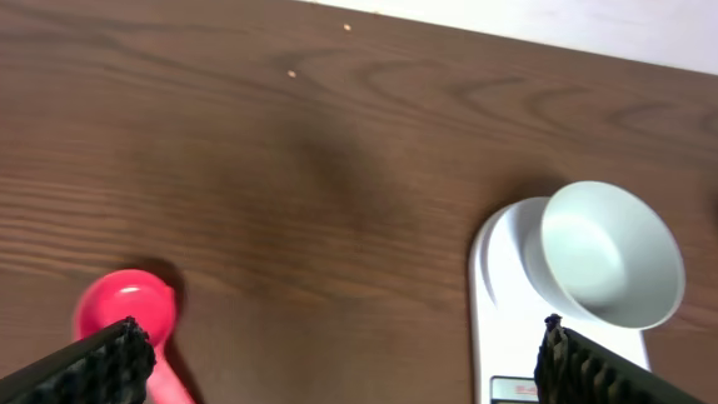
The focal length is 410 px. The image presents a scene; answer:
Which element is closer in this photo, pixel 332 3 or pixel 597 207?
pixel 597 207

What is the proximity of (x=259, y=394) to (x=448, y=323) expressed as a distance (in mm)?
165

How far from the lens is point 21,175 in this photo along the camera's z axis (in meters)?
0.34

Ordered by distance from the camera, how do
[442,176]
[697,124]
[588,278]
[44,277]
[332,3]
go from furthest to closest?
[697,124], [332,3], [442,176], [588,278], [44,277]

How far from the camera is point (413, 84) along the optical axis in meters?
0.46

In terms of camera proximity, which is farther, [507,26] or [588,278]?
[507,26]

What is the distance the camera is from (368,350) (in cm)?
33.0

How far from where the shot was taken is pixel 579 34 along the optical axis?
515mm

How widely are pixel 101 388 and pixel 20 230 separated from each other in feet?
1.07

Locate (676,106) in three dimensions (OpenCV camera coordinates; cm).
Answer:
(40.5, -12.2, 52.8)

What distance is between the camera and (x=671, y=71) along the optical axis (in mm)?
556

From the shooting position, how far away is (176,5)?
1.453ft

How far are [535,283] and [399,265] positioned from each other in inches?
4.43

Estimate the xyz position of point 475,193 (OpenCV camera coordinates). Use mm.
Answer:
(117, -9, 414)

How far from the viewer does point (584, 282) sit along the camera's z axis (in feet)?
1.15

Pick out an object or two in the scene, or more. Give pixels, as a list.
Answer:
- red scoop (128, 308)

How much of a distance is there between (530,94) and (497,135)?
84 millimetres

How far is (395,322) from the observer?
0.34 meters
